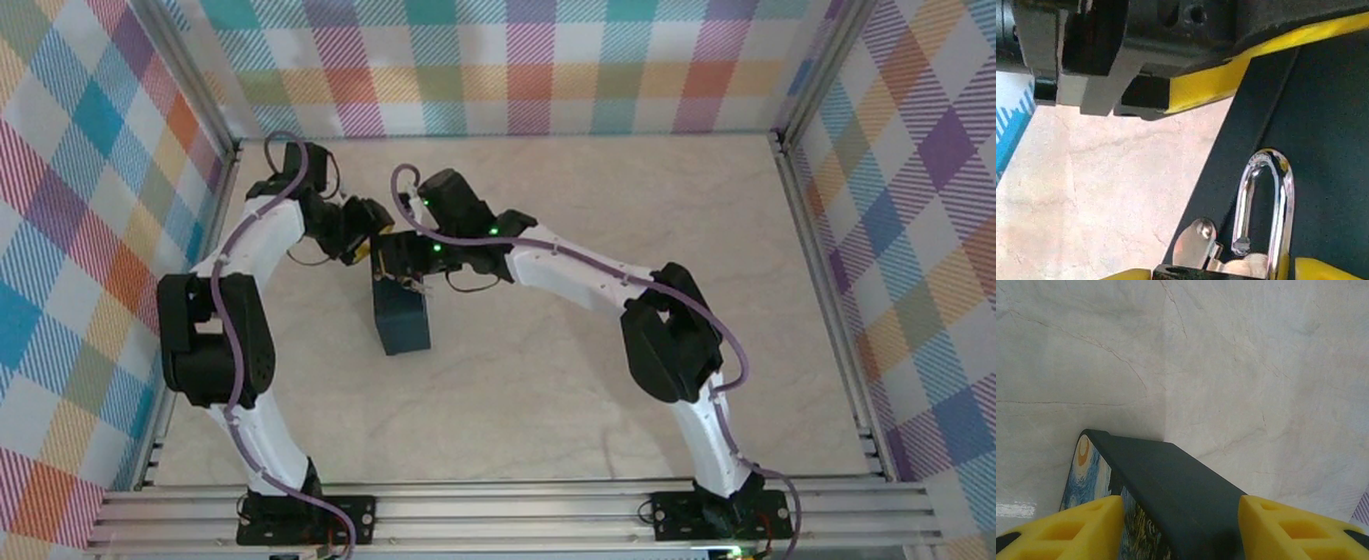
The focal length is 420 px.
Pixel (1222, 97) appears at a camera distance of 0.15 metres.
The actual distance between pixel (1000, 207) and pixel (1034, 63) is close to 0.43 metres.
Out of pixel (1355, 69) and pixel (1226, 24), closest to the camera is pixel (1226, 24).
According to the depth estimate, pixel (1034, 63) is 0.08 metres from the camera.
